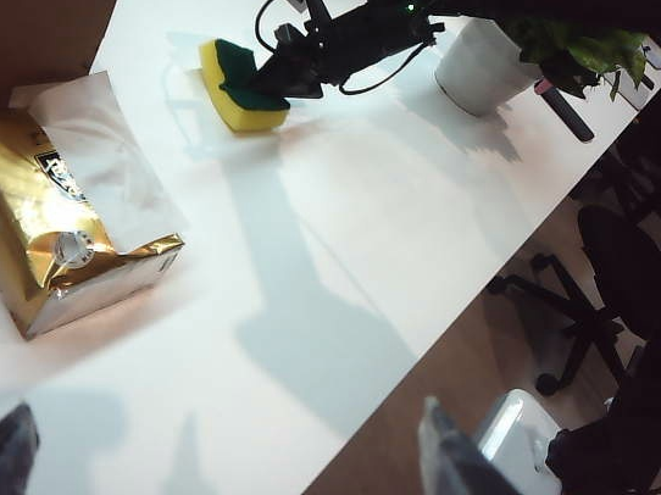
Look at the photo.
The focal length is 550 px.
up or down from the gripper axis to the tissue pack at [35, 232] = down
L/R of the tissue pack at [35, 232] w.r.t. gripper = left
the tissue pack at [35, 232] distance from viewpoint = 31.8 centimeters
